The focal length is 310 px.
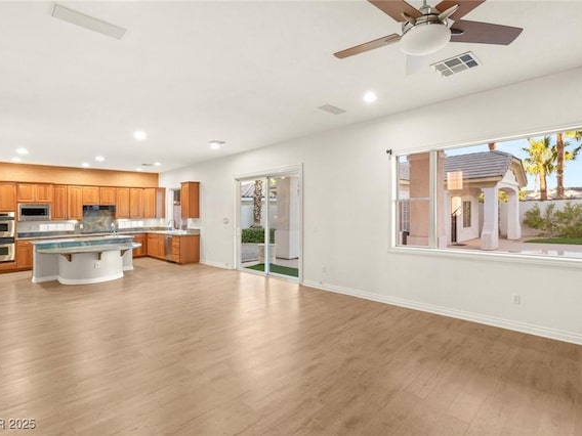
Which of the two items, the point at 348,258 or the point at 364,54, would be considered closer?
the point at 364,54

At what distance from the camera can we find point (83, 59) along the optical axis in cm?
313

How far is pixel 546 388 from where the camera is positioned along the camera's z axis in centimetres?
241

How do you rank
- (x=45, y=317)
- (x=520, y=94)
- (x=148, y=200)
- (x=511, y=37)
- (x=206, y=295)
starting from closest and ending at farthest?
1. (x=511, y=37)
2. (x=520, y=94)
3. (x=45, y=317)
4. (x=206, y=295)
5. (x=148, y=200)

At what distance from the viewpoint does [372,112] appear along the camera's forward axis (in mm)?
4602

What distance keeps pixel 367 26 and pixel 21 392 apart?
4065 mm

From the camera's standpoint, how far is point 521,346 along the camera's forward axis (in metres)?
3.16

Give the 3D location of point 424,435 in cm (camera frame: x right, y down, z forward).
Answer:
(87, 141, 195)

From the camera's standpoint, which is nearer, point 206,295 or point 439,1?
point 439,1

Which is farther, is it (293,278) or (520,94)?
(293,278)

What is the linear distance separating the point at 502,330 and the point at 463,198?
1802 millimetres

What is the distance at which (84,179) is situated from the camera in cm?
962

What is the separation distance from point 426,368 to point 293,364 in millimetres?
1224

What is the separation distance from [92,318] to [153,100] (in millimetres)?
3040

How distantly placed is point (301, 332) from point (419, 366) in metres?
1.38

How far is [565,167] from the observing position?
3.51 meters

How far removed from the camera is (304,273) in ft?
19.8

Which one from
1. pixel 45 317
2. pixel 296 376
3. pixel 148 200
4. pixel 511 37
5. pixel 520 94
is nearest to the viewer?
pixel 511 37

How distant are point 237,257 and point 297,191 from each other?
2.39 metres

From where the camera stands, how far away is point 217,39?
2.74 meters

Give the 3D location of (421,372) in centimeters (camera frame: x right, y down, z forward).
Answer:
(118, 139, 272)

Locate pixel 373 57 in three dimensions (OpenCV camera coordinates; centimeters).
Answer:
(82, -159, 301)

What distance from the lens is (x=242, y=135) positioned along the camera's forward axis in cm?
599
